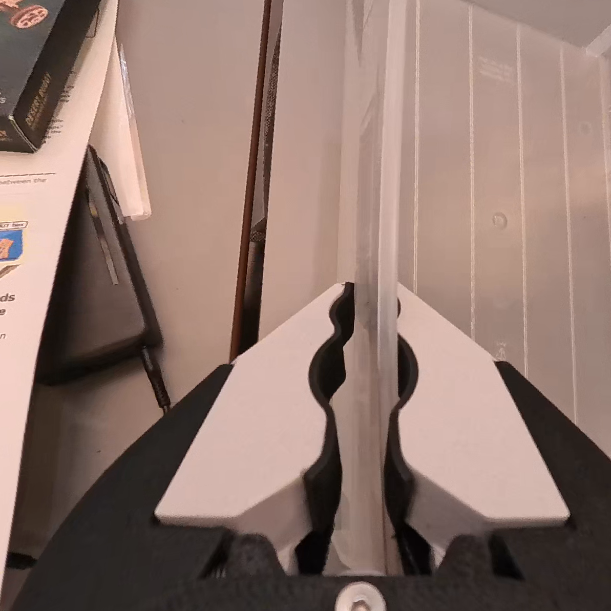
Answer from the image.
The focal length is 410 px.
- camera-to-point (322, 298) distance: 12 centimeters
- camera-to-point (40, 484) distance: 22 centimeters
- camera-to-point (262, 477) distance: 7 centimeters
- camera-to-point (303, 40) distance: 33 centimeters
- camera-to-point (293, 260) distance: 26 centimeters
